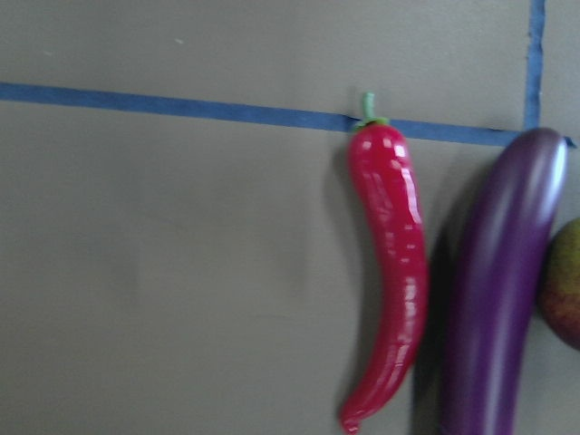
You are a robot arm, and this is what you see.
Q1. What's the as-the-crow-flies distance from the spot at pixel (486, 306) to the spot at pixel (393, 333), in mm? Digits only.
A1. 49

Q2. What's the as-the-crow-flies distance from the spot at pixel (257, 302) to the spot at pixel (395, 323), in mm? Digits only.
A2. 77

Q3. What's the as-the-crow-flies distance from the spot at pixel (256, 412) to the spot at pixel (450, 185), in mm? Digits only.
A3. 174

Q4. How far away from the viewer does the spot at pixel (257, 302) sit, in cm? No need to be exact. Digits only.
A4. 24

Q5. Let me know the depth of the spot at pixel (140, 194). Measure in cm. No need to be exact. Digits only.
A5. 24

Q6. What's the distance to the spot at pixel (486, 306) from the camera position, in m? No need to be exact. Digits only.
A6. 0.22

